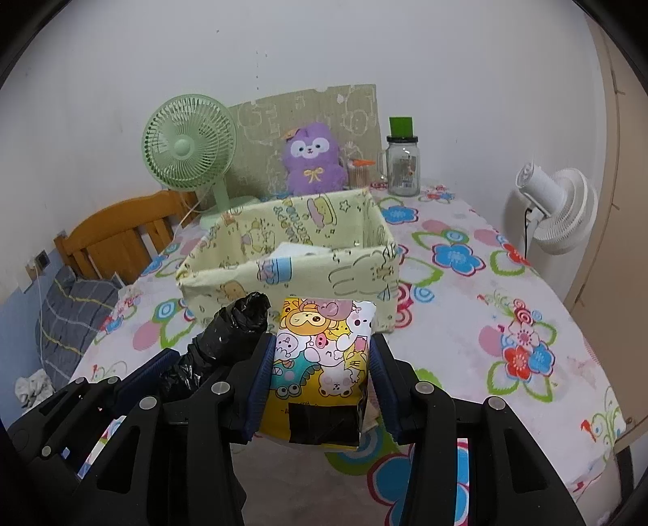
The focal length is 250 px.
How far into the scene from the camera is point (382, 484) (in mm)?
126

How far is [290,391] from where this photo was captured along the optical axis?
9.9 centimetres

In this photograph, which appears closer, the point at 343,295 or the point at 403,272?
the point at 343,295

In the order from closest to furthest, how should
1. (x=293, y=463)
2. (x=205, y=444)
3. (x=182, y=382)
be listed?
(x=205, y=444) < (x=182, y=382) < (x=293, y=463)

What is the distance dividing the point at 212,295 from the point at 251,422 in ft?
0.510

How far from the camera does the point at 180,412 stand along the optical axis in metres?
0.065

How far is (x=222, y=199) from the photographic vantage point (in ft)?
1.846

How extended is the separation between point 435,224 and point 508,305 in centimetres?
21.7

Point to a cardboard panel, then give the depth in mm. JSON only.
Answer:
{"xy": [258, 121], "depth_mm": 556}

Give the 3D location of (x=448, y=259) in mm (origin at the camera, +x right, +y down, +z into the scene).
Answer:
(178, -24, 319)

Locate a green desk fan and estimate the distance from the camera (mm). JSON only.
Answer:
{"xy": [190, 157], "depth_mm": 403}

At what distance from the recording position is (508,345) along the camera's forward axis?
0.191m

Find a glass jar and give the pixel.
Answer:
[403,165]

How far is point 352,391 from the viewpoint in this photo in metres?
0.095

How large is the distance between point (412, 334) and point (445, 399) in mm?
173

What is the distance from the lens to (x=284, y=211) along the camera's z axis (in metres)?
0.312

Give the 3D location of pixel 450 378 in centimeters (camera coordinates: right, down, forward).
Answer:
(11.1, 8.8, 18.4)

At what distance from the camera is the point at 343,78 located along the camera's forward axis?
0.484m

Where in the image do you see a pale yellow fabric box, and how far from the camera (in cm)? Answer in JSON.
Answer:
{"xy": [292, 275], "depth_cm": 19.0}

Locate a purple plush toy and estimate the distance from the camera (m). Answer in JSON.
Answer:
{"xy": [314, 162], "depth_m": 0.517}

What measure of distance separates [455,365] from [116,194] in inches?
41.00

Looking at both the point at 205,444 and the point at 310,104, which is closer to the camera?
the point at 205,444
